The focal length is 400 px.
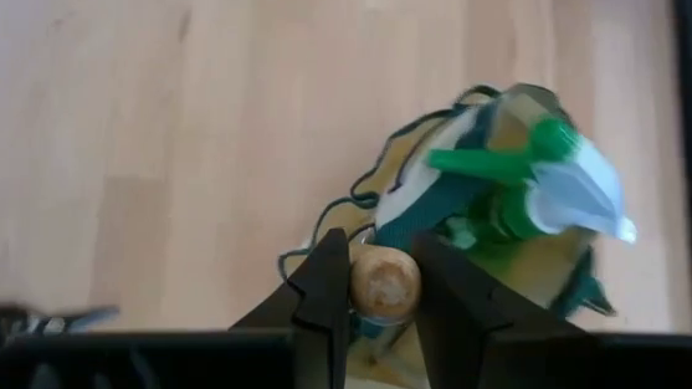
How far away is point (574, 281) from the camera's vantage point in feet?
0.584

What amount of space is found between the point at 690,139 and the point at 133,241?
51.3cm

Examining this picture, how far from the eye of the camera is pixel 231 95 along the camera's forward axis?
0.311 m

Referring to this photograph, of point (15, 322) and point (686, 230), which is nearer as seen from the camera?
point (15, 322)

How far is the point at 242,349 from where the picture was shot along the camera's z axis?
0.114ft

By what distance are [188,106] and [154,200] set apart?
75 mm

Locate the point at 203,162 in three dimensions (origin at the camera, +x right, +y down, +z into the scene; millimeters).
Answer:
(-107, -24, 302)

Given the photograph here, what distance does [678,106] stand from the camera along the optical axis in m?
0.402

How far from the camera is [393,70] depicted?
34.1cm

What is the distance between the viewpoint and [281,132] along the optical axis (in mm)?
316

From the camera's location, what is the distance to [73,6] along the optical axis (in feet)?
0.957

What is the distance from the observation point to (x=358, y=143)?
329 mm

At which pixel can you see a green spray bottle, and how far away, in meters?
[508, 170], 0.169 meters

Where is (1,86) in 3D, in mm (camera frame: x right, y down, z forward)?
(-242, -76, 277)

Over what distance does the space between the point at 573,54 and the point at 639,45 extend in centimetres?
8.1

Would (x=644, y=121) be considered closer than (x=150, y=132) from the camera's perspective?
No

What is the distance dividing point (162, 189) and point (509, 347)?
0.940ft

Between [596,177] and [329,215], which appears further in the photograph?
[329,215]
